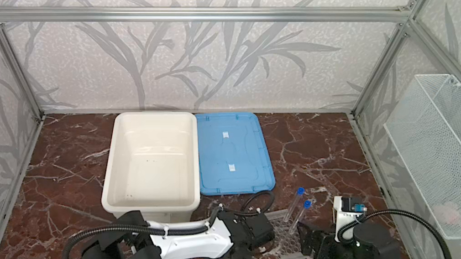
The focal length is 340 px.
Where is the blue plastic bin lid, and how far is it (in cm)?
(242, 164), 108.0 cm
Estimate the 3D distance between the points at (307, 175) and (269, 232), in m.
0.415
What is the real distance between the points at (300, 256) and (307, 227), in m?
0.215
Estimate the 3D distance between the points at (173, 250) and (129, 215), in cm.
8.7
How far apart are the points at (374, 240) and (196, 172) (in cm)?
42.7
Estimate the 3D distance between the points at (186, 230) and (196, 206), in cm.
23.9
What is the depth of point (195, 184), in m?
0.837
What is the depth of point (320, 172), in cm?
107.5
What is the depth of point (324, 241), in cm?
66.8
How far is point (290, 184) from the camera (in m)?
1.043
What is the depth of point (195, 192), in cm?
82.4
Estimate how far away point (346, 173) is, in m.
1.071
